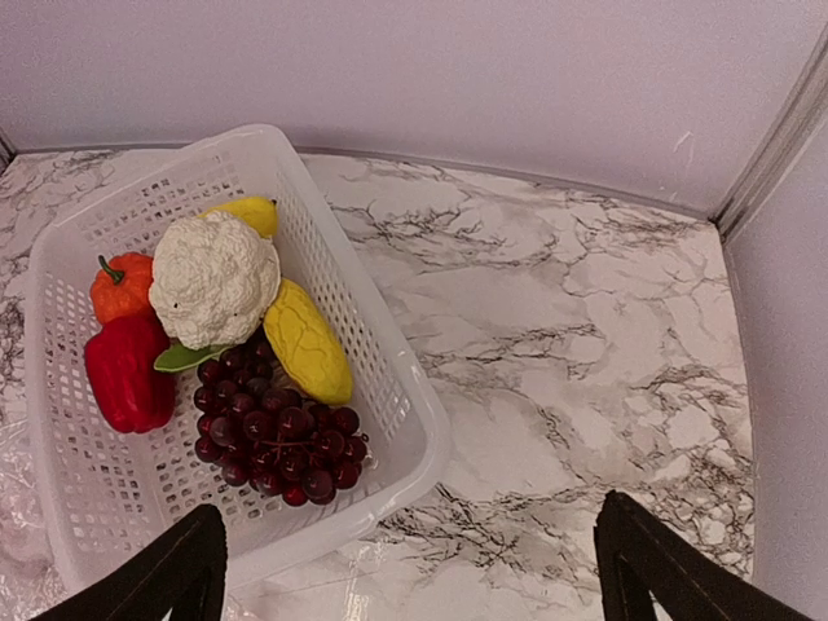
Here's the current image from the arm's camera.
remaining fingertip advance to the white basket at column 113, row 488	12.4 cm
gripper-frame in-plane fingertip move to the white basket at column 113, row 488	22.2 cm left, 15.6 cm down
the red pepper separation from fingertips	28.7 cm
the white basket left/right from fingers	22.2 cm left
